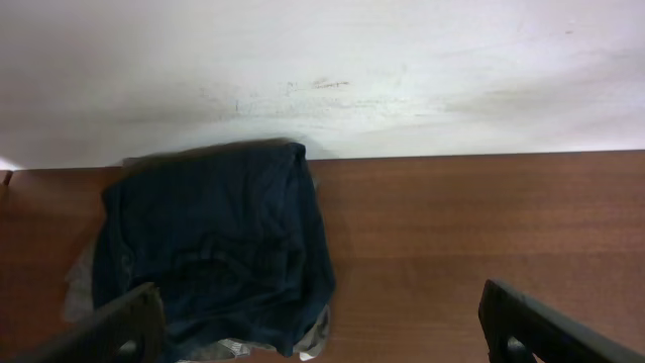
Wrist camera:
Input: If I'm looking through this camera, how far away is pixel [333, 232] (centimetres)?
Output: Looks like 45.6 centimetres.
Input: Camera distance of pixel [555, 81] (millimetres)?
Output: The camera is 339 millimetres from pixel [555, 81].
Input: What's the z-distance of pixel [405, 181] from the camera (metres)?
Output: I'd estimate 0.481 metres.
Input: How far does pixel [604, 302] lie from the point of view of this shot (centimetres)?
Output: Maybe 40.1 centimetres.
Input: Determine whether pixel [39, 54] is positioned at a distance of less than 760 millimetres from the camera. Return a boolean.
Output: true
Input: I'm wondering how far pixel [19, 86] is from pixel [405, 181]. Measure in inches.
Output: Approximately 18.6 inches.
